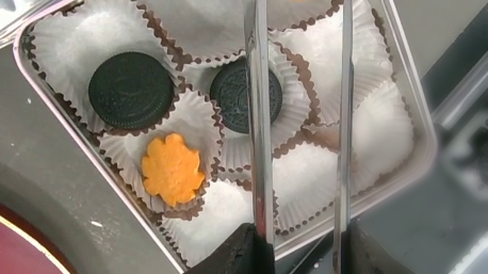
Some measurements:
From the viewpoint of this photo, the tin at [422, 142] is 28.2cm away.
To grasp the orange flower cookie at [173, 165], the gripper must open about 3.8cm.
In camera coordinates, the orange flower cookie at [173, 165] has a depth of 25.8cm.
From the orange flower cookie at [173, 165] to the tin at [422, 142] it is 16.4cm.
